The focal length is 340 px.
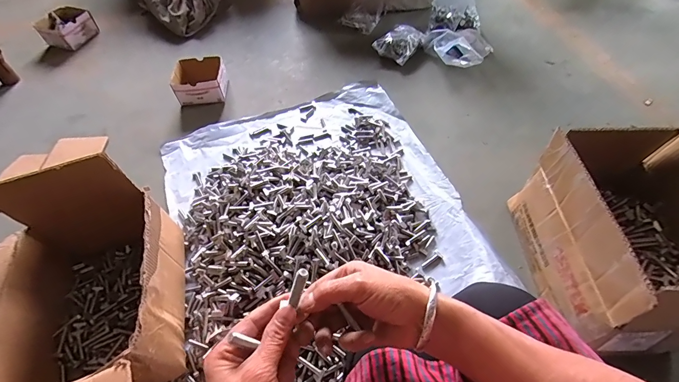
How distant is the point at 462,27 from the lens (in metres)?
1.281

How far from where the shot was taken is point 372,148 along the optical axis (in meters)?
0.978

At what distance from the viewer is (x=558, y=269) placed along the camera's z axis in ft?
2.089

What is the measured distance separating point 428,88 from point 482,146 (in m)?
0.296

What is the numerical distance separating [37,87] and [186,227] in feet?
3.130

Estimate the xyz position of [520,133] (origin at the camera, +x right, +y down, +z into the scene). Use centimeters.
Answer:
(49.9, -15.9, 93.8)

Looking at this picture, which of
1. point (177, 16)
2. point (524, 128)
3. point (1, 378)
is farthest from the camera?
point (177, 16)

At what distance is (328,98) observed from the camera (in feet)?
3.701

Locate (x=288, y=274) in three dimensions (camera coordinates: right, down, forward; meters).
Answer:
(-0.101, 0.168, 0.682)

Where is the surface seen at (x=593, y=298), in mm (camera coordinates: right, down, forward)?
(415, 175, 557)

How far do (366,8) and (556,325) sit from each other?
1.361 metres

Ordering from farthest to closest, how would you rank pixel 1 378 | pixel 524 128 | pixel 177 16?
pixel 177 16
pixel 524 128
pixel 1 378

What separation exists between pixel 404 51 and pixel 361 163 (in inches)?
20.93

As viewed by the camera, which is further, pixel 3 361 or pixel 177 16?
pixel 177 16

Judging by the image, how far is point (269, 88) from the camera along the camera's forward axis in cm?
114.8

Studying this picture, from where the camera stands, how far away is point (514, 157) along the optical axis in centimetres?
93.6

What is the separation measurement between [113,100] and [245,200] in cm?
73.7

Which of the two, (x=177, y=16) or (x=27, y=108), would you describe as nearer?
(x=27, y=108)

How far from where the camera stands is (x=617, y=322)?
0.503 metres

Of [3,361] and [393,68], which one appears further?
[393,68]

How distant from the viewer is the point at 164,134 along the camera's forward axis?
1.042 meters

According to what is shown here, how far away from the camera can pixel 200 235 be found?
0.801m

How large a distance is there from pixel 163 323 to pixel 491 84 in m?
1.191
